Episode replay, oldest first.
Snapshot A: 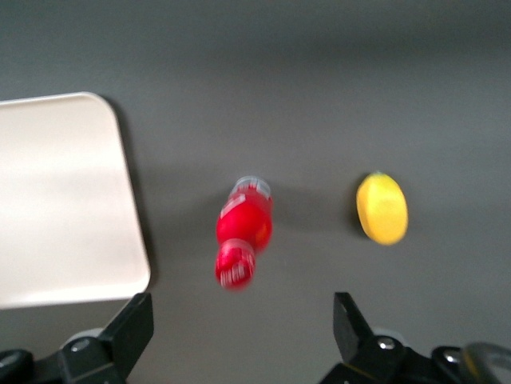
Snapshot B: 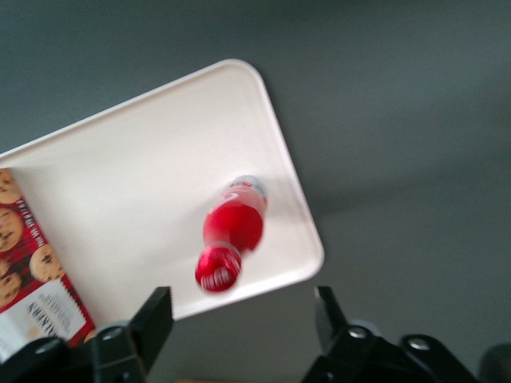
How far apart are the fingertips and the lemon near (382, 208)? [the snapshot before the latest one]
0.232 meters.
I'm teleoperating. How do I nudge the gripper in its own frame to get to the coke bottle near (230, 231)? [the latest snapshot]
0.012 meters to the left, 0.015 meters up, 0.073 meters forward.
